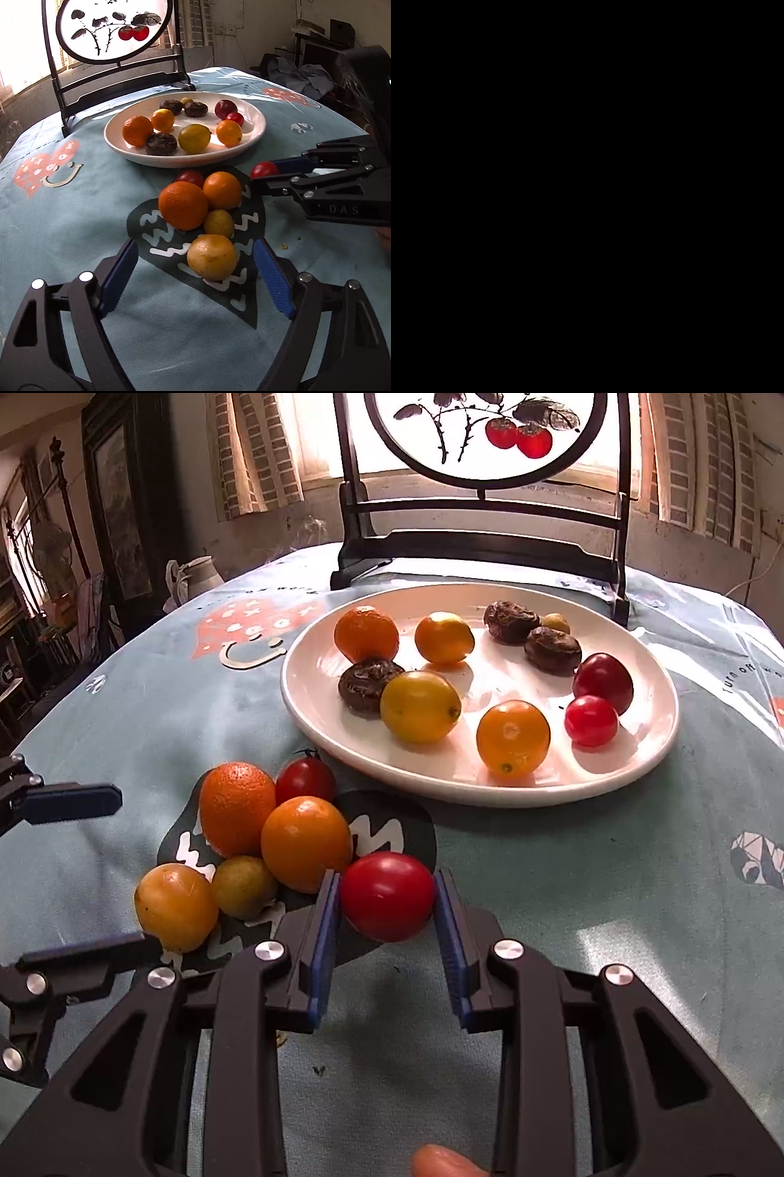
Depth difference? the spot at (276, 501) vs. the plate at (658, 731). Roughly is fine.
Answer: roughly 28 inches
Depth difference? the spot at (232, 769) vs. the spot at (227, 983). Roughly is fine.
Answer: roughly 4 inches
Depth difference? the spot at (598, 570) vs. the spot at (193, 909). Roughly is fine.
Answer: roughly 8 inches
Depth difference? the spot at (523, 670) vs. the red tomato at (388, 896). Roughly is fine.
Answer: roughly 5 inches
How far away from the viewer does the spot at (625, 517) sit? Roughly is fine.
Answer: roughly 10 inches
